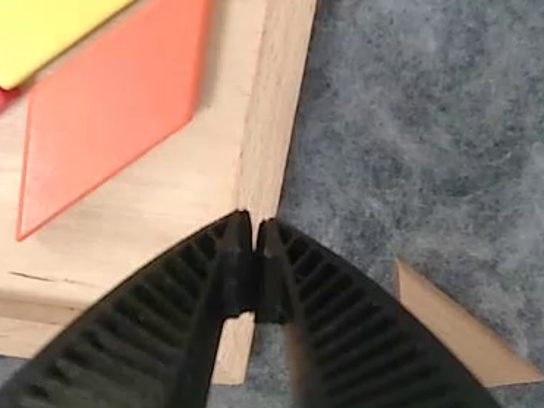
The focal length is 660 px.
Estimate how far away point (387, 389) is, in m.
0.09
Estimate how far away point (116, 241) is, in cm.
16.1
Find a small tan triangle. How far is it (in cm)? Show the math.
Position in the image: (464, 335)
Opposite edges: (396, 283), (519, 384)
Size in pixels = √((519 - 396)² + (384 - 283)²) = 159 px
True size ≈ 4.0 cm
Distance = focal length × true size / size in pixels = 660 × 4.0 / 159 = 16.6 cm
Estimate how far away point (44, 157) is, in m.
0.15
